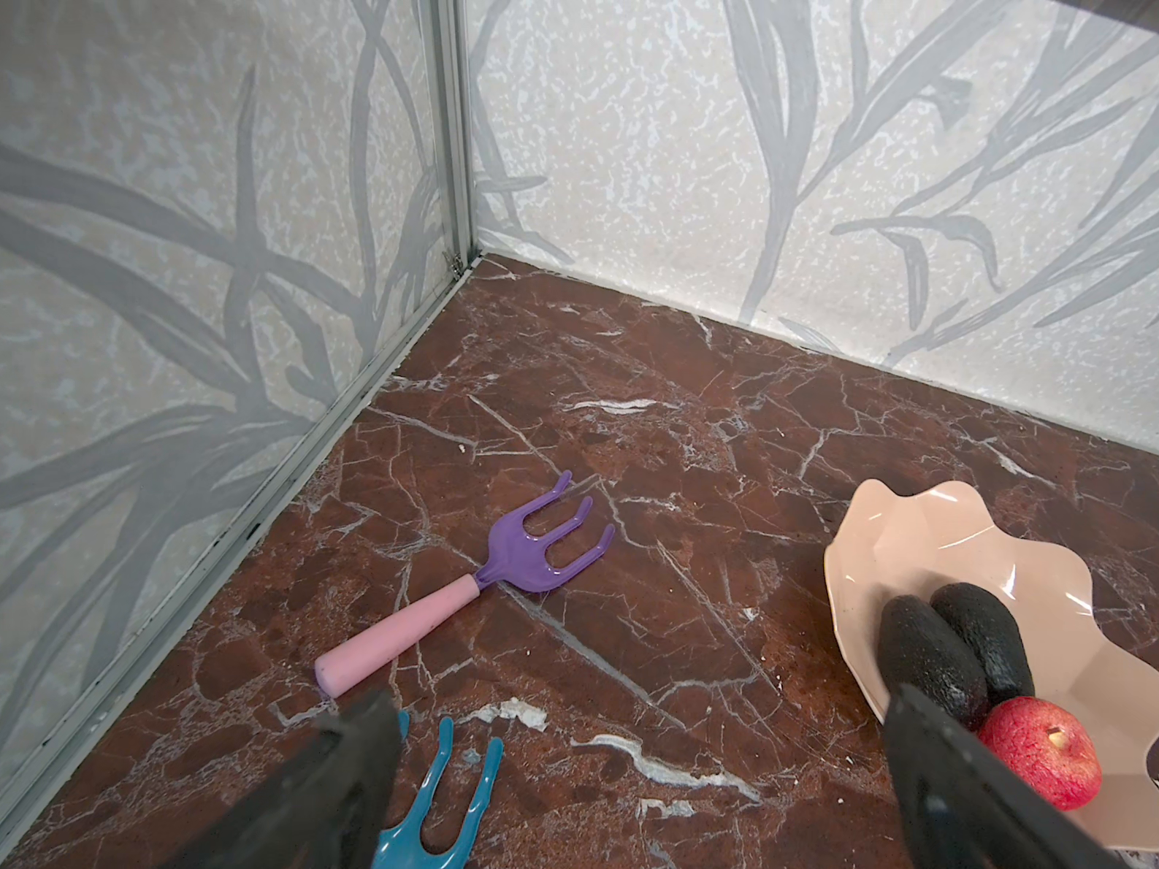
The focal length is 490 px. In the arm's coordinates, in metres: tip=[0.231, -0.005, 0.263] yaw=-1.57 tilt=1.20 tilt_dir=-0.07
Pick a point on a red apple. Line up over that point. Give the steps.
Red apple: pixel (1034, 734)
Where the gripper would land: (547, 846)
Offset right in the picture ≈ 0.285 m
Offset up in the picture ≈ 0.047 m
Picture right, in the arm's axes = (cos(yaw), sin(yaw)) = (cos(-1.57), sin(-1.57)) = (0.001, -1.000)
Picture up, in the arm's axes = (-sin(yaw), cos(yaw)) = (1.000, 0.001)
Move = offset right · picture right + offset up · picture up = 0.285 · (0.001, -1.000) + 0.047 · (1.000, 0.001) = (0.047, -0.285) m
New position = tip + move = (0.231, -0.005) + (0.047, -0.285) = (0.278, -0.290) m
Length of the move = √(0.047² + (-0.285)²) = 0.289 m
Lined up already (within 0.02 m)? 0.289 ≥ 0.02, so no
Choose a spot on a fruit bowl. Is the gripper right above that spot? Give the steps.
Fruit bowl: pixel (913, 542)
Where the gripper would land: (547, 846)
Offset right in the picture ≈ 0.293 m
Offset up in the picture ≈ 0.197 m
Picture right, in the arm's axes = (cos(yaw), sin(yaw)) = (cos(-1.57), sin(-1.57)) = (0.001, -1.000)
Picture up, in the arm's axes = (-sin(yaw), cos(yaw)) = (1.000, 0.001)
Move = offset right · picture right + offset up · picture up = 0.293 · (0.001, -1.000) + 0.197 · (1.000, 0.001) = (0.197, -0.293) m
New position = tip + move = (0.231, -0.005) + (0.197, -0.293) = (0.428, -0.298) m
Length of the move = √(0.197² + (-0.293)²) = 0.353 m
Lined up (within 0.02 m)? 0.353 ≥ 0.02, so no
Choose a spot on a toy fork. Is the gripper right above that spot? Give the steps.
Toy fork: pixel (518, 564)
Where the gripper would land: (547, 846)
Offset right in the picture ≈ -0.041 m
Offset up in the picture ≈ 0.157 m
Picture right, in the arm's axes = (cos(yaw), sin(yaw)) = (cos(-1.57), sin(-1.57)) = (0.001, -1.000)
Picture up, in the arm's axes = (-sin(yaw), cos(yaw)) = (1.000, 0.001)
Move = offset right · picture right + offset up · picture up = -0.041 · (0.001, -1.000) + 0.157 · (1.000, 0.001) = (0.157, 0.041) m
New position = tip + move = (0.231, -0.005) + (0.157, 0.041) = (0.388, 0.036) m
Length of the move = √(0.157² + 0.041²) = 0.162 m
Lined up (within 0.02 m)? 0.162 ≥ 0.02, so no
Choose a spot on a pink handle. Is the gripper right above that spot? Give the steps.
Pink handle: pixel (387, 640)
Where the gripper would land: (547, 846)
Offset right in the picture ≈ -0.114 m
Offset up in the picture ≈ 0.096 m
Picture right, in the arm's axes = (cos(yaw), sin(yaw)) = (cos(-1.57), sin(-1.57)) = (0.001, -1.000)
Picture up, in the arm's axes = (-sin(yaw), cos(yaw)) = (1.000, 0.001)
Move = offset right · picture right + offset up · picture up = -0.114 · (0.001, -1.000) + 0.096 · (1.000, 0.001) = (0.096, 0.114) m
New position = tip + move = (0.231, -0.005) + (0.096, 0.114) = (0.327, 0.109) m
Length of the move = √(0.096² + 0.114²) = 0.149 m
Lined up (within 0.02 m)? 0.149 ≥ 0.02, so no
